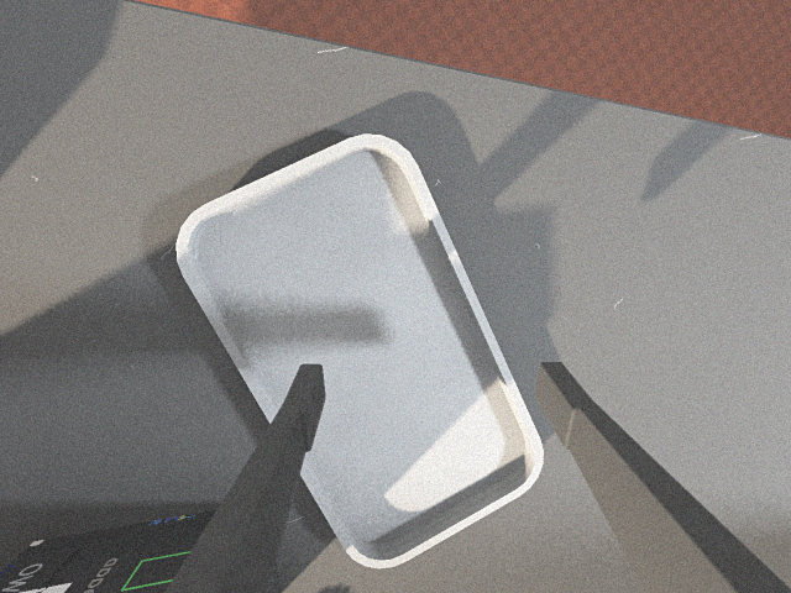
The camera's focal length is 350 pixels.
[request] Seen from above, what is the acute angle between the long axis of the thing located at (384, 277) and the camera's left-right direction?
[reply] 64 degrees
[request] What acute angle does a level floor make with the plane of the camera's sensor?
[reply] 10 degrees
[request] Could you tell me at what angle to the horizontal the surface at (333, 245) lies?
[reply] 0 degrees
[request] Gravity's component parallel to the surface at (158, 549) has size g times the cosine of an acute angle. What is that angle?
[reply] 0 degrees
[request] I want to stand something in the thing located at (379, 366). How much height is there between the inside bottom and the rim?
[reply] 8 millimetres
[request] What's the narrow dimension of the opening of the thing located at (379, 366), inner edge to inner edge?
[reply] 79 millimetres
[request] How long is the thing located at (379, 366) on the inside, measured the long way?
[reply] 143 millimetres
